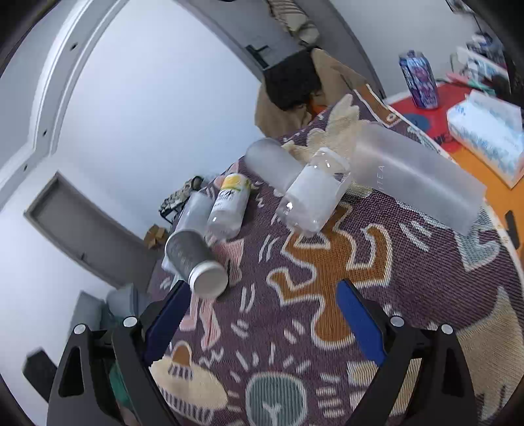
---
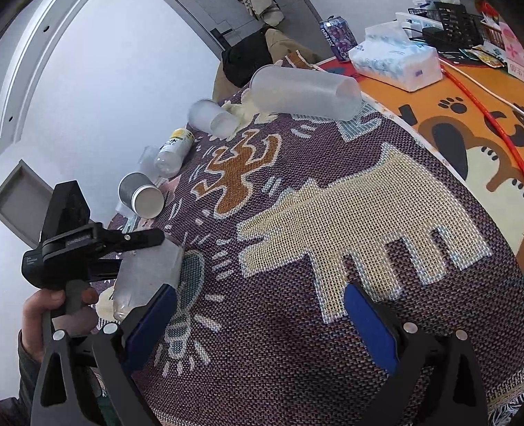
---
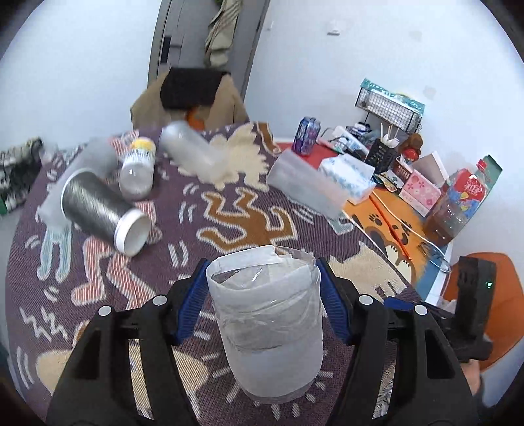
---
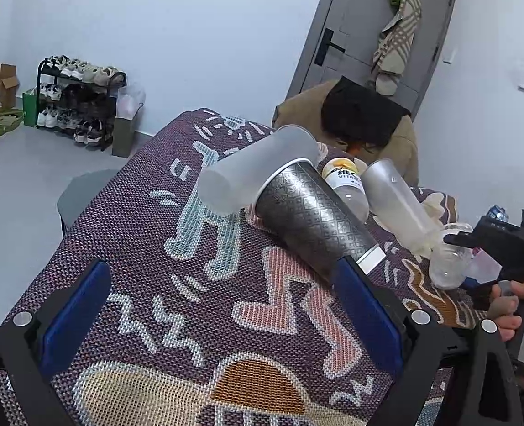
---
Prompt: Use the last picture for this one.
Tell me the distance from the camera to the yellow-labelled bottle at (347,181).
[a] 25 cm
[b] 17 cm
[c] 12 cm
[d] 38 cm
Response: [d] 38 cm

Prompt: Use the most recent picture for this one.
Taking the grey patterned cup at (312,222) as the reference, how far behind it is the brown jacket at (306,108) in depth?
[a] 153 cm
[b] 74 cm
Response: [b] 74 cm

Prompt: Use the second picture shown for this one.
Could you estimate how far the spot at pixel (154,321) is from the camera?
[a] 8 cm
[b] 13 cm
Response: [a] 8 cm

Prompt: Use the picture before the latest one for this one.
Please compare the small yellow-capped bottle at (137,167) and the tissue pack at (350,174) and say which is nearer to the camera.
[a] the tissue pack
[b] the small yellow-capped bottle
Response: [b] the small yellow-capped bottle

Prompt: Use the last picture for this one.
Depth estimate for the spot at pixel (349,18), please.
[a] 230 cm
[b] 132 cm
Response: [b] 132 cm

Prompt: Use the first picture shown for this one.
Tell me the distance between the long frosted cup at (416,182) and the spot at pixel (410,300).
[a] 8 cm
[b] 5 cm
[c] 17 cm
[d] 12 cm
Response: [d] 12 cm

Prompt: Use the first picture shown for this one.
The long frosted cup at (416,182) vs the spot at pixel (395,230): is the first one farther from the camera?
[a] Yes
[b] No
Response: [b] No

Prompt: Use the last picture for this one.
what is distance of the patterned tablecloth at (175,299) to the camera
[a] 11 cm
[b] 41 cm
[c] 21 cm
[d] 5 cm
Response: [c] 21 cm

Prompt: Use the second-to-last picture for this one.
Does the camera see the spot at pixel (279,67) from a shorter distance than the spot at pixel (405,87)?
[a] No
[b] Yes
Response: [a] No

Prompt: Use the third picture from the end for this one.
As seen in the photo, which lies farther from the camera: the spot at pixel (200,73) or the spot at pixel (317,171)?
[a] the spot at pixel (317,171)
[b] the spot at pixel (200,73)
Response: [b] the spot at pixel (200,73)

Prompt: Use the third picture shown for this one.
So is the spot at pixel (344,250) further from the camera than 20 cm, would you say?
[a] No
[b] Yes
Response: [b] Yes

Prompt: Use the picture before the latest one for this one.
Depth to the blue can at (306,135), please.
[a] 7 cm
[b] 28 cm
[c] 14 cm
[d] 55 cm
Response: [d] 55 cm

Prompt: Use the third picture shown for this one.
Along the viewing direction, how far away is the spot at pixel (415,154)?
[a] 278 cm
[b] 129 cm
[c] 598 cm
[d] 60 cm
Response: [d] 60 cm

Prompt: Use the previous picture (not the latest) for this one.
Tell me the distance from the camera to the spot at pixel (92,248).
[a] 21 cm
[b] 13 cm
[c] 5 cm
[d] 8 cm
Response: [a] 21 cm

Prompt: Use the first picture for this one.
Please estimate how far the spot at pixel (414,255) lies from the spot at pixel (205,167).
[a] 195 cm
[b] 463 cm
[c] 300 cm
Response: [a] 195 cm

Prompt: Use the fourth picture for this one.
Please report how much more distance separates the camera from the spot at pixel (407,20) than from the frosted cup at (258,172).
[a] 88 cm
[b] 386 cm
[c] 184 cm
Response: [a] 88 cm

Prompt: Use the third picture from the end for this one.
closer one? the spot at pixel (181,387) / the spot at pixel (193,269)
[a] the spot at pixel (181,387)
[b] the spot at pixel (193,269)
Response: [a] the spot at pixel (181,387)

